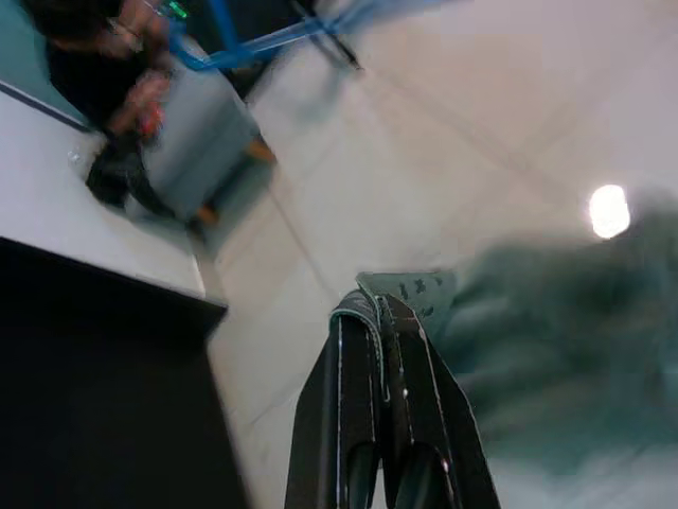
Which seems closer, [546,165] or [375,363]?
[375,363]

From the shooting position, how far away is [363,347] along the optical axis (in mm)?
79

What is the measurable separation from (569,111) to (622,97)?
0.090 m

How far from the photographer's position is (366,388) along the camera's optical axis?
2.84 inches

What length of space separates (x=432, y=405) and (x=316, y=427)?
0.063ft

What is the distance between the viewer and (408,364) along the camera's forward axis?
77 millimetres

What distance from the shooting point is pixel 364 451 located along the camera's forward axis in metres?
0.064

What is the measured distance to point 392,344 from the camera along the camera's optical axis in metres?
0.081

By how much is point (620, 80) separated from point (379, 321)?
3.210 ft

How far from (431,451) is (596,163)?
89.8 centimetres

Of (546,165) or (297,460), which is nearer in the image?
(297,460)

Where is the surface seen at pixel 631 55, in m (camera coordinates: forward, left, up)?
(0.836, -0.561, 0.382)

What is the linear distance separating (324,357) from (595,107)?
95.6 centimetres

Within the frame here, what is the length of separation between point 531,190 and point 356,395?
2.884 feet

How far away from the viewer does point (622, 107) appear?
2.679ft

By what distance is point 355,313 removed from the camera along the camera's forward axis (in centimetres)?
8.5

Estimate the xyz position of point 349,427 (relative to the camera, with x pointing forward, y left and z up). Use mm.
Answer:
(67, -1, -27)

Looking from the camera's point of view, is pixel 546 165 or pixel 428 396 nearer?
pixel 428 396

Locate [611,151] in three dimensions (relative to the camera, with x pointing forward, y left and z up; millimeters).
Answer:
(802, -502, 190)

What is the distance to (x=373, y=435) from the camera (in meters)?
0.065

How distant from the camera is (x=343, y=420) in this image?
6.7cm
